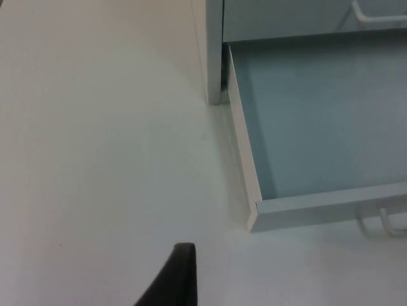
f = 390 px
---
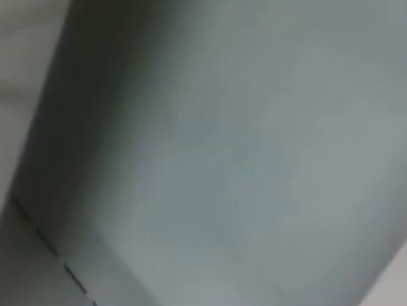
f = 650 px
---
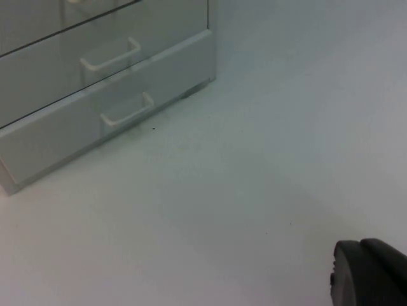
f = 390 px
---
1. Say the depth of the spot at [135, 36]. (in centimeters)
Around 46.2 cm
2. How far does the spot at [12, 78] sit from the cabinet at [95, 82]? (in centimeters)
Around 9.8 cm
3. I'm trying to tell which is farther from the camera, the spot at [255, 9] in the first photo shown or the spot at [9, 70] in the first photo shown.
The spot at [9, 70] in the first photo shown
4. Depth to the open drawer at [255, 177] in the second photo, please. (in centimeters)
Around 22.7 cm
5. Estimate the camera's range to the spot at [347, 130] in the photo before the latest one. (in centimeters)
Around 20.1 cm
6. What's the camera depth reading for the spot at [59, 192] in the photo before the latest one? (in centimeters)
Around 31.3 cm
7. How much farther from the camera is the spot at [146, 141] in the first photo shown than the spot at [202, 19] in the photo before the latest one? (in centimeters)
20.0 cm
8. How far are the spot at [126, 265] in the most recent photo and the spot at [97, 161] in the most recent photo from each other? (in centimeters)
Around 15.6 cm
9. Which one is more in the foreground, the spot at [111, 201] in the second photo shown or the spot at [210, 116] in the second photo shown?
The spot at [210, 116] in the second photo shown
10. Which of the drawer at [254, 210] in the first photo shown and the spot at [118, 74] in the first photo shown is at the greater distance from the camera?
The spot at [118, 74] in the first photo shown
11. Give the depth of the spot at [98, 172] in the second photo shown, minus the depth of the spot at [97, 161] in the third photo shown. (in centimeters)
-21.7 cm
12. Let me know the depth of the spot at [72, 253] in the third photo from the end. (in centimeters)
Around 38.0 cm
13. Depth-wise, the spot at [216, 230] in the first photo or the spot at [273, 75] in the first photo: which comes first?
The spot at [216, 230] in the first photo
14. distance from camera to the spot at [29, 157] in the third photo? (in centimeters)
Around 45.4 cm
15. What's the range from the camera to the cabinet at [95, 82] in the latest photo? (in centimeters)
Around 46.6 cm
